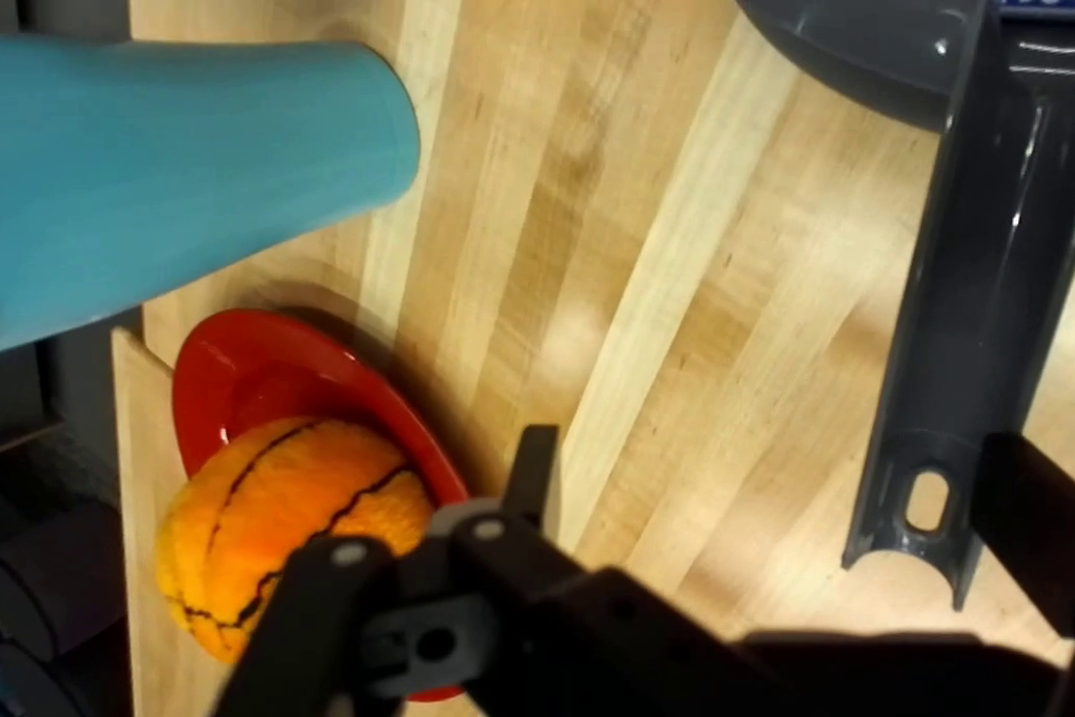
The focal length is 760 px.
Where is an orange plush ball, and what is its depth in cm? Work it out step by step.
Pixel: (311, 480)
Edge pixels: (163, 594), (395, 448)
Span in pixels = sqrt((395 - 163)**2 + (594 - 448)**2) = 274 px
True span ~ 12.6 cm
Distance from the camera = focal length * true span / span in pixels = 760 * 12.6 / 274 = 34.9 cm
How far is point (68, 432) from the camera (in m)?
3.117
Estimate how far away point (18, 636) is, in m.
3.135
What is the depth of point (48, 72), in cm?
21.5
